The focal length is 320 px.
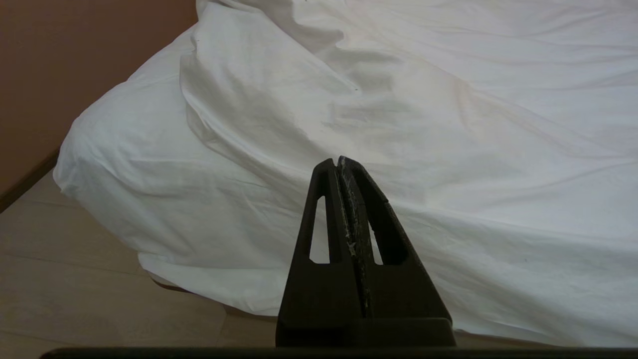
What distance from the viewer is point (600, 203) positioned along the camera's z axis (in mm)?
317

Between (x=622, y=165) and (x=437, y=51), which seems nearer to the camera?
(x=622, y=165)

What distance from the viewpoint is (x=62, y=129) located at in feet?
4.141

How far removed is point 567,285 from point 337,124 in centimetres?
27.7

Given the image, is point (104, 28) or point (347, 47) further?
point (104, 28)

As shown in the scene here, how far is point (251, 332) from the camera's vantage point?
0.806 metres

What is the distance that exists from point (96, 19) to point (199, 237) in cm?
139.5

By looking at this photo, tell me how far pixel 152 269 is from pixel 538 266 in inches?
22.72

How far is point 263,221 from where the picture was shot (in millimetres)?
457

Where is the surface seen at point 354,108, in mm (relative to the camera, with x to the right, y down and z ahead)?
(35, -78, 350)

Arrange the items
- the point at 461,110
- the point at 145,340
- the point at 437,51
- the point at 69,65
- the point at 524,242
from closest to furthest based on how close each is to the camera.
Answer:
the point at 524,242
the point at 461,110
the point at 437,51
the point at 145,340
the point at 69,65

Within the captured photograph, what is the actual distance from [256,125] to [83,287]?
85.3 cm

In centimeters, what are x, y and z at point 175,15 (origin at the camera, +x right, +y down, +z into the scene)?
(-86.6, -97.9, 189.7)

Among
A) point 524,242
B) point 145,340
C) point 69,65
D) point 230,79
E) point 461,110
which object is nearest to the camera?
point 524,242

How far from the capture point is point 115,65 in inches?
58.94

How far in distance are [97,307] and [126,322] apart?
0.101 meters

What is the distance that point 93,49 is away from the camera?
1371 millimetres

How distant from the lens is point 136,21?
5.231 feet

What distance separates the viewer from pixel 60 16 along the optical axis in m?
1.211

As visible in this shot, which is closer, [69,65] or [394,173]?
[394,173]

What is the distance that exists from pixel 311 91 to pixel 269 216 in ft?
0.592

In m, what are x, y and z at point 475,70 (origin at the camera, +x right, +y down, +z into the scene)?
(0.222, -0.160, 0.465)

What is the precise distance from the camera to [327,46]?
38.1cm
